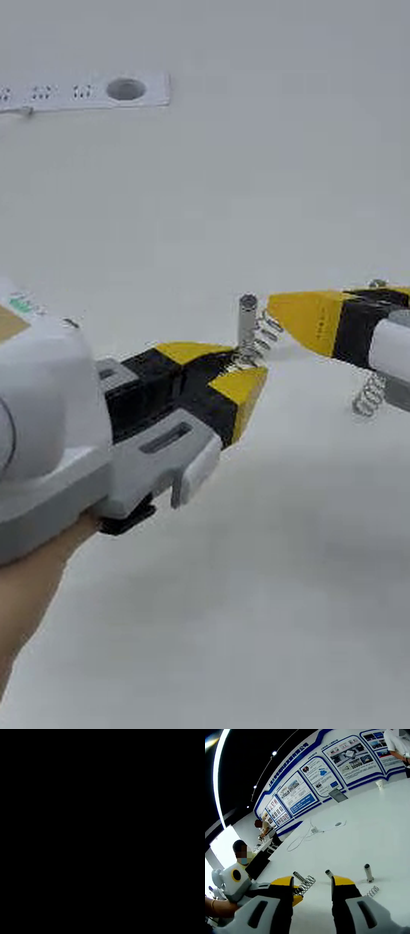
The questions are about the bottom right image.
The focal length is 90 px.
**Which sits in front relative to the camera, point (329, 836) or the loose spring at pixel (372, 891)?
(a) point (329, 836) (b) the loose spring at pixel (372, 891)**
b

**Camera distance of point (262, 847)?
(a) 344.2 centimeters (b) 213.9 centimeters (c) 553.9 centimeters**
b

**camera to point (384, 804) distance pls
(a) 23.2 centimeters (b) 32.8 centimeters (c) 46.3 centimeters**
b

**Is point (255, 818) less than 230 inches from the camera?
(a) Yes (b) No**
a

